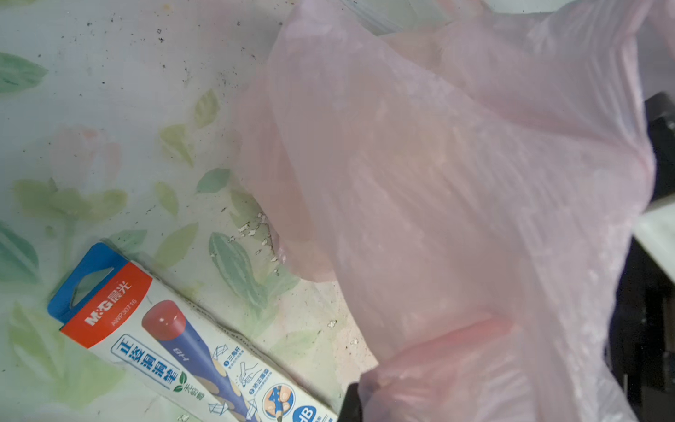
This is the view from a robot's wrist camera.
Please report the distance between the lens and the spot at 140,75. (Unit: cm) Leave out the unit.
24.3
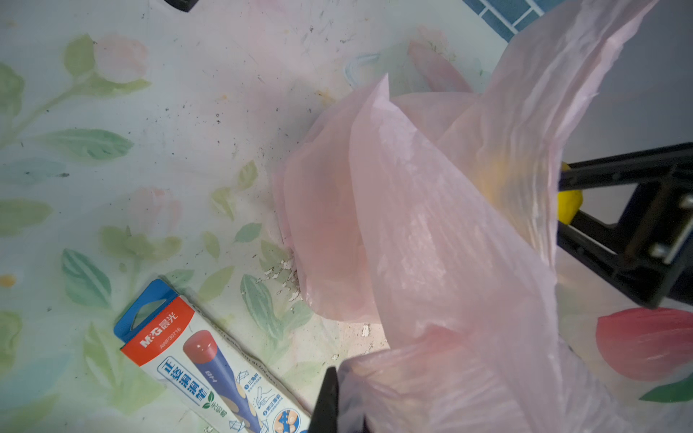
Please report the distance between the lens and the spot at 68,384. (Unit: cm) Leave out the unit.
17.2
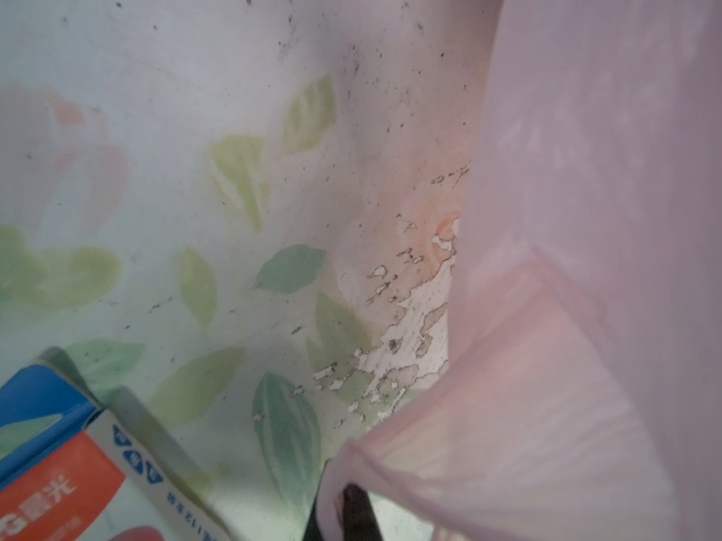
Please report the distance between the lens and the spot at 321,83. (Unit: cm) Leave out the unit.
11.9
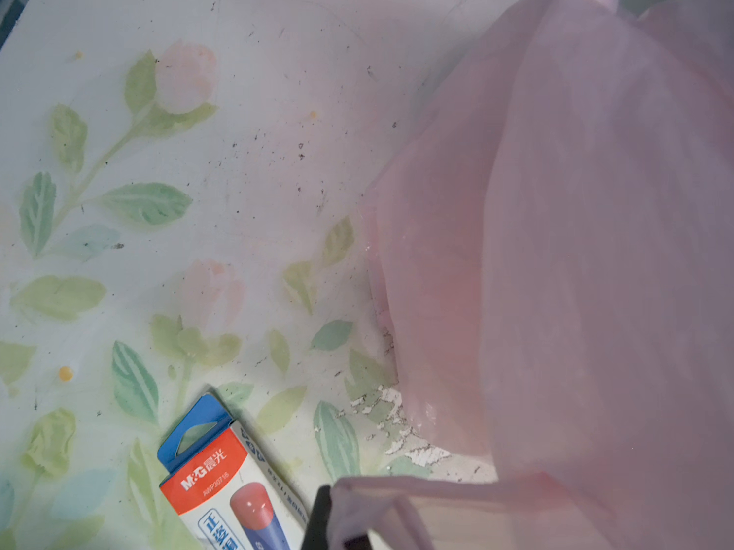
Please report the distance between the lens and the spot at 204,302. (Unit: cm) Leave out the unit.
19.3
